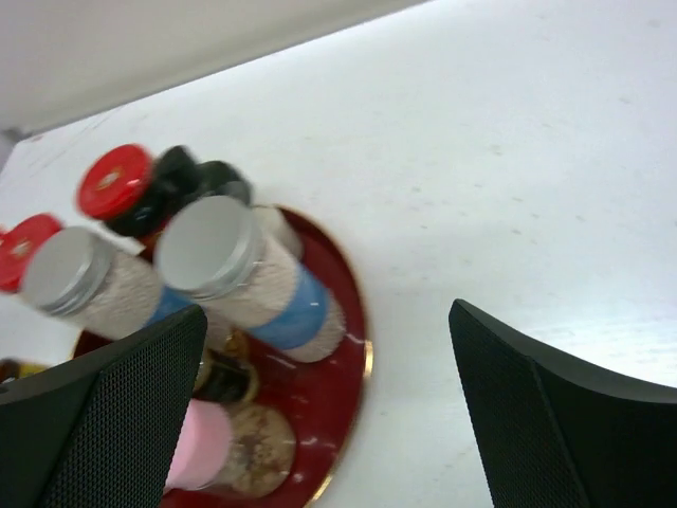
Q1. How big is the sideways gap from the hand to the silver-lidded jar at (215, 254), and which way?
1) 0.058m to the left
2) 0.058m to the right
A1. 1

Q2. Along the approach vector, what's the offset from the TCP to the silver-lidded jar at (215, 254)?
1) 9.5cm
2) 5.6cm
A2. 2

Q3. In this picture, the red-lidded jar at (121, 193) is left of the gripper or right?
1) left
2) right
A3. 1

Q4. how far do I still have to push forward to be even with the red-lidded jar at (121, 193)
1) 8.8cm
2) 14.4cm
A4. 2

